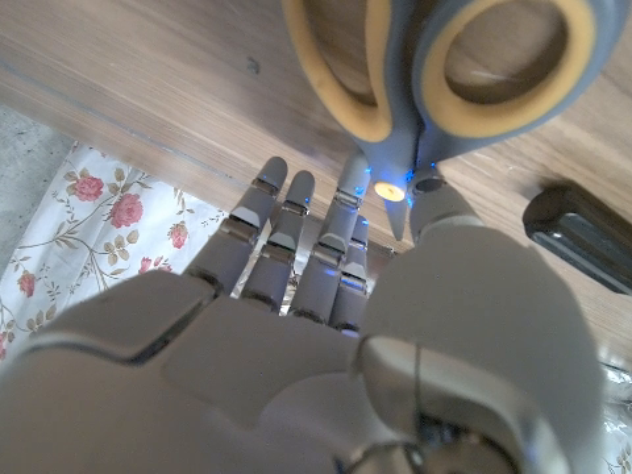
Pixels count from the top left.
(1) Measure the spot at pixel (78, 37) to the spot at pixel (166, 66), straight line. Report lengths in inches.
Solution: 1.6 inches.
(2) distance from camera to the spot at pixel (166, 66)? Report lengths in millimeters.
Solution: 118 millimeters.
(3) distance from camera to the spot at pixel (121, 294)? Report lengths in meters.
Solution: 0.067 meters.
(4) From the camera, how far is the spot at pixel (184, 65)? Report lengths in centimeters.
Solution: 11.2 centimeters.
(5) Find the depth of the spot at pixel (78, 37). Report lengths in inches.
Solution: 4.9 inches.
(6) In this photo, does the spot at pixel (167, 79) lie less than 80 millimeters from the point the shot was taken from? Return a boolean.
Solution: False
